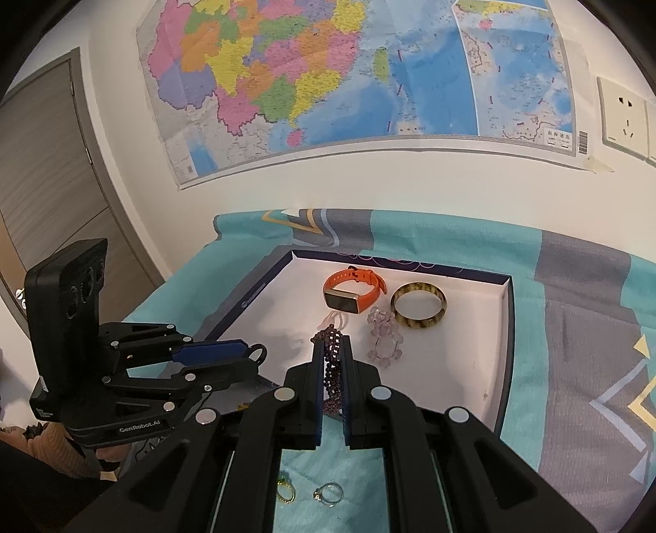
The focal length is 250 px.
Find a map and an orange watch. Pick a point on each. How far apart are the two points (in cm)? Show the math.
Map: pixel (247, 80), depth ~ 31.1 cm
Orange watch: pixel (349, 302), depth ~ 26.9 cm
Offset across the image ~ 40.5 cm
Depth offset = 31.1 - 26.9 = 4.2 cm
Straight-line distance = sqrt(offset across the image**2 + depth offset**2) = sqrt(40.5**2 + 4.2**2) = 40.7 cm
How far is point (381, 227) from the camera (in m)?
0.363
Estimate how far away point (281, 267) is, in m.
0.354
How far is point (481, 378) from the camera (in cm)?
17.8
